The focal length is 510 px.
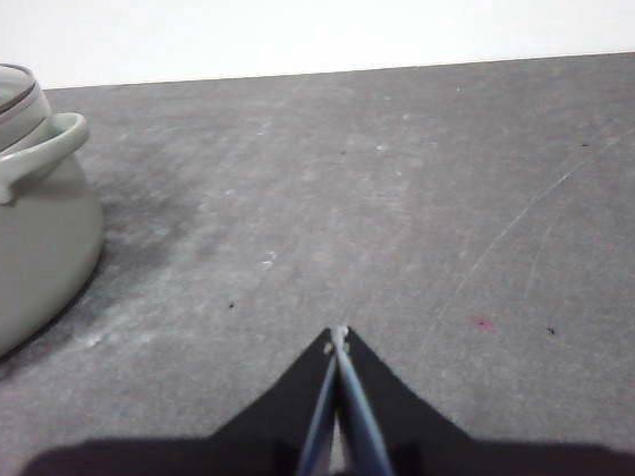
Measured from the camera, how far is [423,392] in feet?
0.848

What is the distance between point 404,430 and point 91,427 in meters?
0.243

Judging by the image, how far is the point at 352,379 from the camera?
0.325 feet

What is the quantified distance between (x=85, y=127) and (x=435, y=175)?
0.279 metres

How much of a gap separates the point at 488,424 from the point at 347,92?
52.3 cm

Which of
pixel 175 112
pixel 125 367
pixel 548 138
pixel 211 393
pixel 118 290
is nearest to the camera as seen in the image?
pixel 211 393

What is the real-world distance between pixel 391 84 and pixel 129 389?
0.526 metres

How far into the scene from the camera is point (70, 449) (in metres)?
0.057

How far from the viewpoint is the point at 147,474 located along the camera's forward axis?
2.08 inches

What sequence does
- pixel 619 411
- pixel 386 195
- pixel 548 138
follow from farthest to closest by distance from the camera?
pixel 548 138 > pixel 386 195 > pixel 619 411

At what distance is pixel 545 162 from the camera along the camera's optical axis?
44.0 cm

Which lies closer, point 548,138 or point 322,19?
point 548,138

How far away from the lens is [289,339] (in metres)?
0.306

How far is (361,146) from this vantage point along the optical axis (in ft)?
1.720

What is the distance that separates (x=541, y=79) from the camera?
0.615 metres

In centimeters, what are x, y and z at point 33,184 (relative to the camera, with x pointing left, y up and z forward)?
(16.4, 3.1, 30.5)

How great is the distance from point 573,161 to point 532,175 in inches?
1.66

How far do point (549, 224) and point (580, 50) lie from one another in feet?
1.428

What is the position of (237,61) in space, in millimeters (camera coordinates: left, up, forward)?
(123, 273, 801)

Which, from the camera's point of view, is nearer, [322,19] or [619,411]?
[619,411]

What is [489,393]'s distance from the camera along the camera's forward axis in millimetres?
252

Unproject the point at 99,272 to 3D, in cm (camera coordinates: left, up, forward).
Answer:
(16.5, -2.6, 39.6)

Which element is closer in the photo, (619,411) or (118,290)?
(619,411)
